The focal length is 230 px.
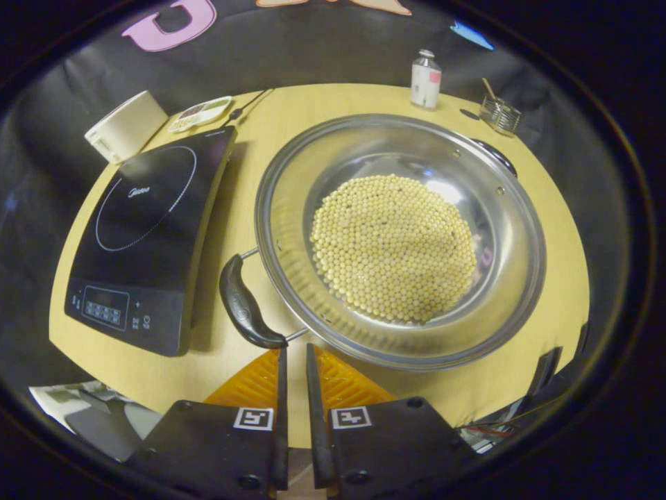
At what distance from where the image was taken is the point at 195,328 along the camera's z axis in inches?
8.04

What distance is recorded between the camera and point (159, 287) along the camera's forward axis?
17.2 cm

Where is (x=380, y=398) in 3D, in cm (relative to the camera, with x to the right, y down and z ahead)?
(2.6, 7.6, 7.9)

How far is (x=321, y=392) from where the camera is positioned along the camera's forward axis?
85 millimetres

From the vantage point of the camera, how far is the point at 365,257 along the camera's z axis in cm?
23.4

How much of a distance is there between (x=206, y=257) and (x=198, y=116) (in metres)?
0.449

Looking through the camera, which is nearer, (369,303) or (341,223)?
(369,303)

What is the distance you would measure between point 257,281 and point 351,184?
0.176m

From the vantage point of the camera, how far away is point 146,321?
0.155 metres

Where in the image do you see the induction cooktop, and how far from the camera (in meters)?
(147,229), 0.198 meters

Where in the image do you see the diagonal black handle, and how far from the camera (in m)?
[245, 305], 0.135 m

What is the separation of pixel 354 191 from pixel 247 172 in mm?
164

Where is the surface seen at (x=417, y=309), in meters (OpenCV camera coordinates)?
(0.088, 0.066, 0.209)

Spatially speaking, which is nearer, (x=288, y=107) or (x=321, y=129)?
(x=321, y=129)

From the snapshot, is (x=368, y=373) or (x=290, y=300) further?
(x=368, y=373)

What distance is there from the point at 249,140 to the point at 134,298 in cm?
34.2

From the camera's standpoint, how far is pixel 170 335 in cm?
15.3

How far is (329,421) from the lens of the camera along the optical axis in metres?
0.060

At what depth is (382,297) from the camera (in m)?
0.215
